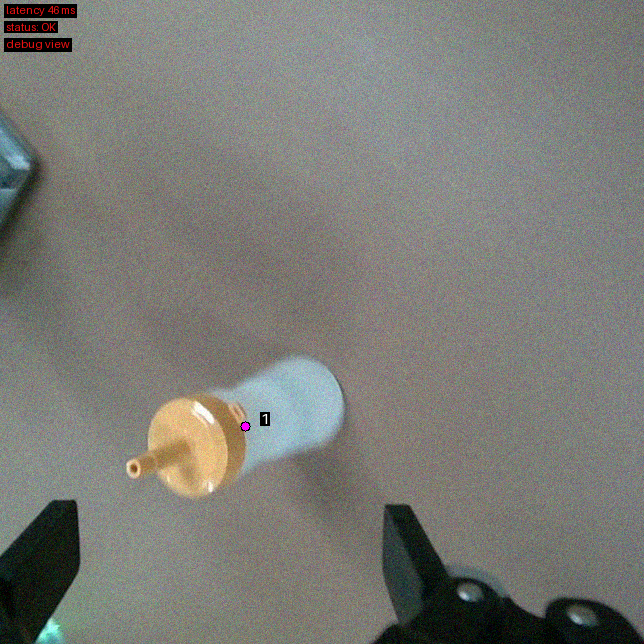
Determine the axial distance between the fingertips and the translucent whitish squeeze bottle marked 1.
0.114 metres.

